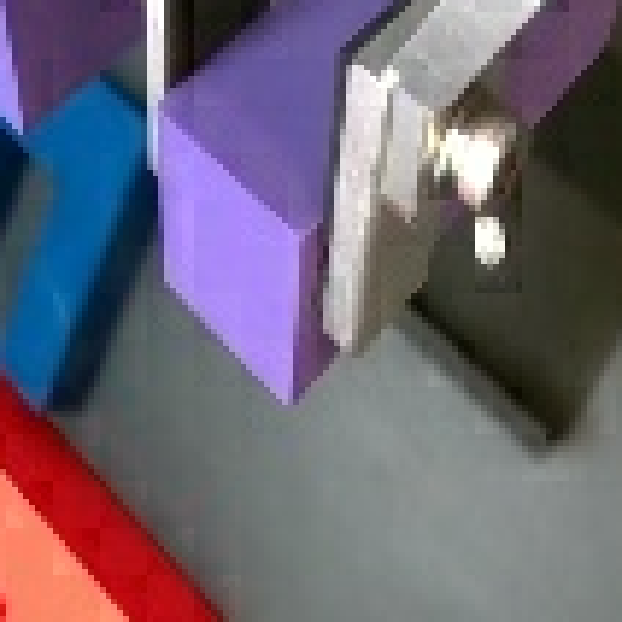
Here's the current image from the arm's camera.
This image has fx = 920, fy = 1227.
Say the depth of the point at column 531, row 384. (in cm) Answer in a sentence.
The point at column 531, row 384 lies at roughly 32.2 centimetres from the camera.
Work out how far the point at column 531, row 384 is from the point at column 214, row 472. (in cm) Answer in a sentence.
The actual distance between the point at column 531, row 384 and the point at column 214, row 472 is close to 12.9 centimetres.
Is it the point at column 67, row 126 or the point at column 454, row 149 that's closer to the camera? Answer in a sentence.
Looking at the point at column 67, row 126 and the point at column 454, row 149, what sits nearer the lens is the point at column 454, row 149.
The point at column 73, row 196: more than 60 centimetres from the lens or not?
No
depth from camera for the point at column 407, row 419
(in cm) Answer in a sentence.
The range from the camera to the point at column 407, row 419 is 34.4 centimetres.
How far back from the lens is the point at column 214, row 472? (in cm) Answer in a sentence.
From the lens, the point at column 214, row 472 is about 37.2 centimetres away.
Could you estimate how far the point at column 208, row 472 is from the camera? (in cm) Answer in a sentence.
Seen from the camera, the point at column 208, row 472 lies at a depth of 37.3 centimetres.
